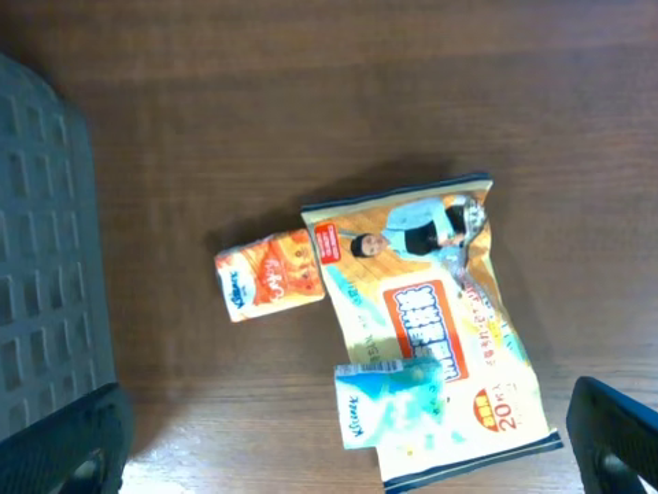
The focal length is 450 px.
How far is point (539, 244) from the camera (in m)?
0.335
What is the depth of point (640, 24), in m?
0.315
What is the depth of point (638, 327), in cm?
33.4
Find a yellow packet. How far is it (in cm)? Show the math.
Pixel: (402, 239)
Edges: (349, 350), (503, 307)
Apparent size = sqrt((503 - 349)^2 + (350 - 307)^2) = 160 px
True size ≈ 11.5 cm
Distance = focal length * true size / apparent size = 450 * 11.5 / 160 = 32.3 cm
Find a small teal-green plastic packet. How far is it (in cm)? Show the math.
Pixel: (390, 391)
Edges: (338, 409), (444, 399)
Apparent size = sqrt((444 - 338)^2 + (409 - 399)^2) = 106 px
True size ≈ 7.1 cm
Distance = focal length * true size / apparent size = 450 * 7.1 / 106 = 30.1 cm
